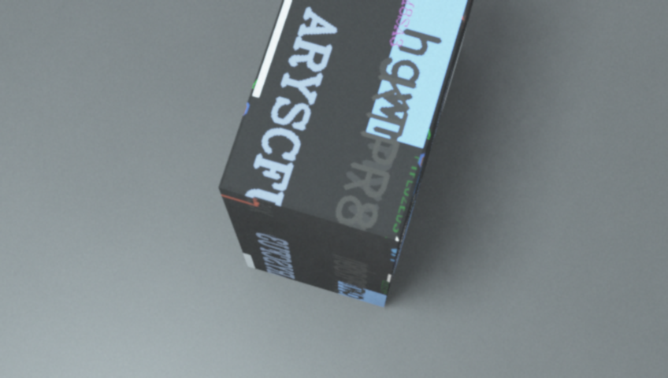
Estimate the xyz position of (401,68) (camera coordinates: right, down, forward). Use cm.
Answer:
(1.6, -2.9, 28.5)

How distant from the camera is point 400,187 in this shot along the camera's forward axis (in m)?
0.28

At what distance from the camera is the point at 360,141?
0.920ft

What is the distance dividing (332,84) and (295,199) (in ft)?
0.10

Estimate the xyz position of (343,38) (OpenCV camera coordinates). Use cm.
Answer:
(0.2, -3.6, 28.7)

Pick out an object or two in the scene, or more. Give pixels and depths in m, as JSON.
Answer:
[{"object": "box", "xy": [340, 138], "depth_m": 0.281}]

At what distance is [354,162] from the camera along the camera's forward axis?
27.9cm

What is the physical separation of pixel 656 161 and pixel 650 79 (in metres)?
0.03

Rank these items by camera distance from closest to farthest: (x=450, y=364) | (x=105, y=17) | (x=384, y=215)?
(x=384, y=215), (x=450, y=364), (x=105, y=17)

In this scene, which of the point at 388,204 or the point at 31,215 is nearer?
the point at 388,204

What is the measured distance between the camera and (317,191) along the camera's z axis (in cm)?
27.7

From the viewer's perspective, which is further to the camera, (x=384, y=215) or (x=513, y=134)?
(x=513, y=134)

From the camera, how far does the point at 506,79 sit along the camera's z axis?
386mm

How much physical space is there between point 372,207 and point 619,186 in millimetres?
129

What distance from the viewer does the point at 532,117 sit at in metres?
0.38

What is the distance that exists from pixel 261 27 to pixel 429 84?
11.9 centimetres

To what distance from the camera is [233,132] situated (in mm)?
381

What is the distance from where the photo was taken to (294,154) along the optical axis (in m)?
0.28
